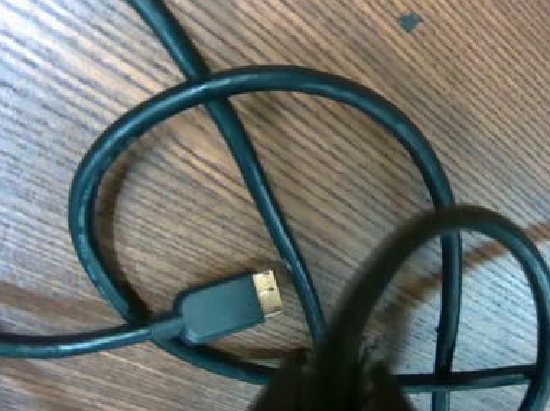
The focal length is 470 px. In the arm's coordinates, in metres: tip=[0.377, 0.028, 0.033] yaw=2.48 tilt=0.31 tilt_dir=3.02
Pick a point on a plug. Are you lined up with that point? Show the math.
Plug: pixel (228, 306)
Going straight down, the gripper lands at: (299, 285)
Gap right in the picture ≈ -0.020 m
Gap up in the picture ≈ -0.002 m
Picture right, in the arm's axes = (cos(yaw), sin(yaw)) = (cos(2.48), sin(2.48)) = (-0.789, 0.614)
Picture up, in the arm's axes = (-sin(yaw), cos(yaw)) = (-0.614, -0.789)
Move = gap right · picture right + gap up · picture up = -0.020 · (-0.789, 0.614) + (-0.002) · (-0.614, -0.789) = (0.017, -0.011) m
Goal = tip + move = (0.377, 0.028) + (0.017, -0.011) = (0.394, 0.017) m
Length of the move = √(0.017² + (-0.011)²) = 0.02025 m
Lined up (within 0.02 m)? 0.02025 ≥ 0.02, so no
